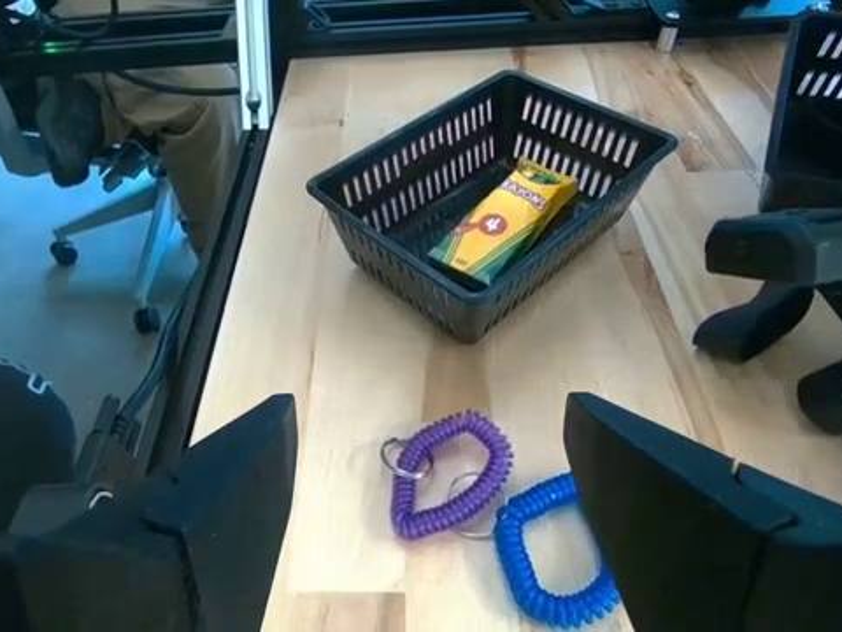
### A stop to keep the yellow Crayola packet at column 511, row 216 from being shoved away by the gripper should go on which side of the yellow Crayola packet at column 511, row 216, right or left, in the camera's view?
right

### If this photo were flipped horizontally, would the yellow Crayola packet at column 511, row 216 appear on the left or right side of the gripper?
left

